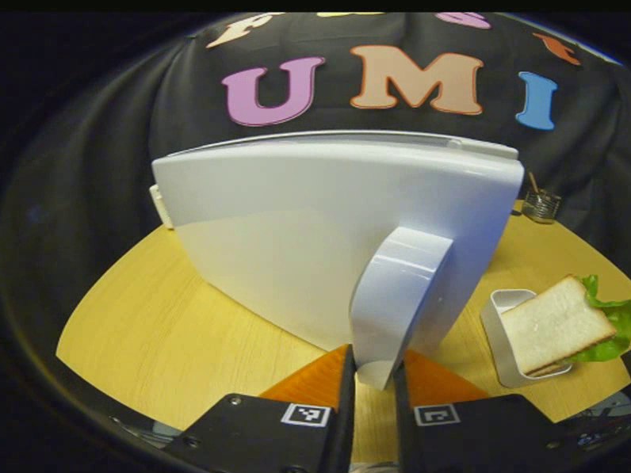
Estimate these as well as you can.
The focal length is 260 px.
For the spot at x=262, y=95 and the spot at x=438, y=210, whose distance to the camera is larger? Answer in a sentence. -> I'd go with the spot at x=262, y=95.
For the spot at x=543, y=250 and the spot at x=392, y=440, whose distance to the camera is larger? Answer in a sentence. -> I'd go with the spot at x=543, y=250.
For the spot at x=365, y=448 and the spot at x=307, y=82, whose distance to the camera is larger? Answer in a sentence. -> I'd go with the spot at x=307, y=82.
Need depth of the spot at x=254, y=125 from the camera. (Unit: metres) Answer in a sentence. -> The camera is 0.662 m from the spot at x=254, y=125.
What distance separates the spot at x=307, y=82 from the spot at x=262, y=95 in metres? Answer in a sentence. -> I'd say 0.134 m.
